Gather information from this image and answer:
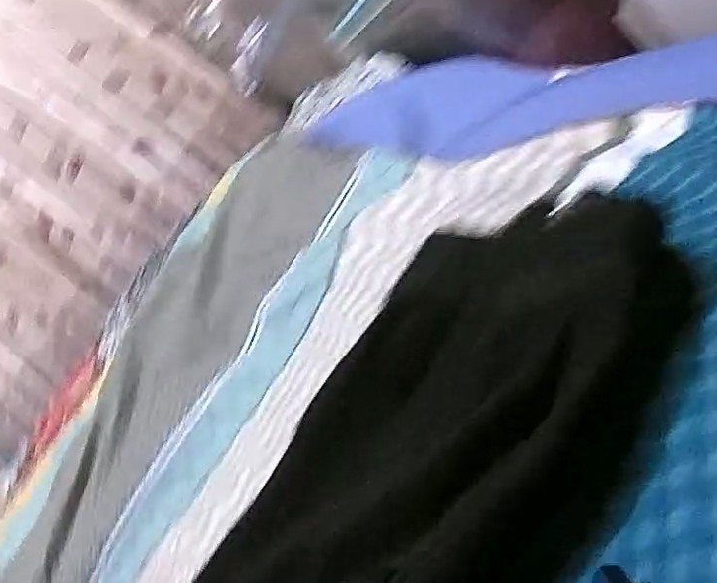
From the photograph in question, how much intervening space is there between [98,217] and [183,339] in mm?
785

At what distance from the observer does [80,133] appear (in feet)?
4.461

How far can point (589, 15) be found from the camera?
457 millimetres

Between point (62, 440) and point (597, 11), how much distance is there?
2.527ft

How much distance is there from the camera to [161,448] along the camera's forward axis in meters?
0.646

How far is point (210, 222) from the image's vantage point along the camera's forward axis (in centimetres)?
78.8

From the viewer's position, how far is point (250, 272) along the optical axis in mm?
695

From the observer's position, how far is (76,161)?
1364 millimetres

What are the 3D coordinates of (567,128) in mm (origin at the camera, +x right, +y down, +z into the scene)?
(99, -82, 342)

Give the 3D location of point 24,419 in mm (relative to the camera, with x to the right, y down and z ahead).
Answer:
(-696, 233, 1375)

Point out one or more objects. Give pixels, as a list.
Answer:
- pants (498,389)
- purple sheet (705,74)

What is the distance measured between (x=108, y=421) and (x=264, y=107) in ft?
2.872

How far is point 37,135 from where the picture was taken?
133.5 cm

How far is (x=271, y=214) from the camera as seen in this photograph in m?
0.719
